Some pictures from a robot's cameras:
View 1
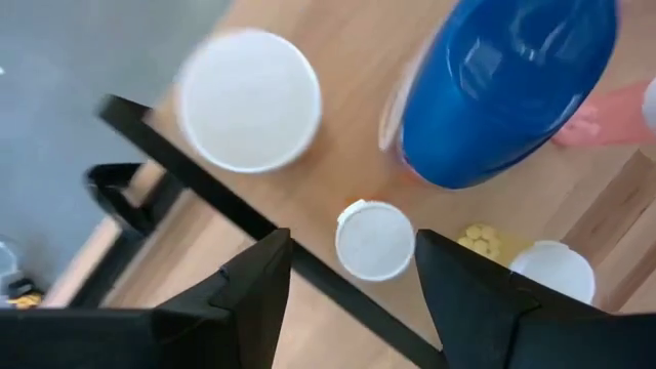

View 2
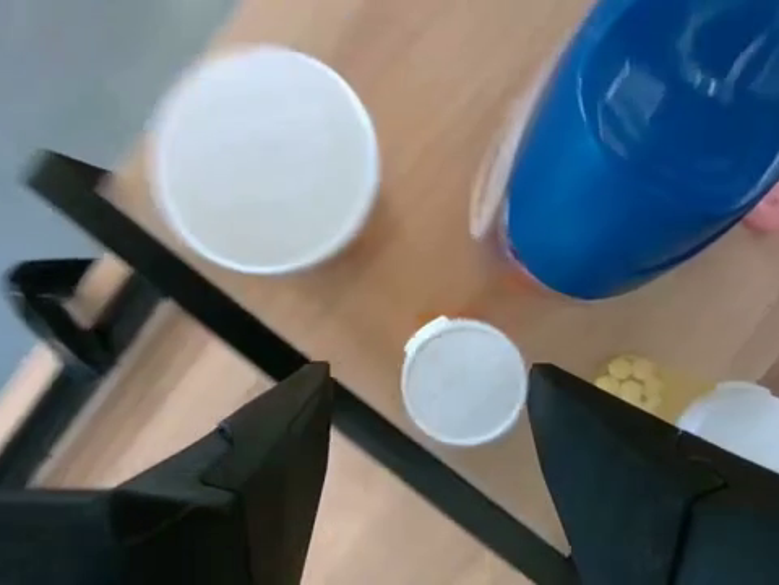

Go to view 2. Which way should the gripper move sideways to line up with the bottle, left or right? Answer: right
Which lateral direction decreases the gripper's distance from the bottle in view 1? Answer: right
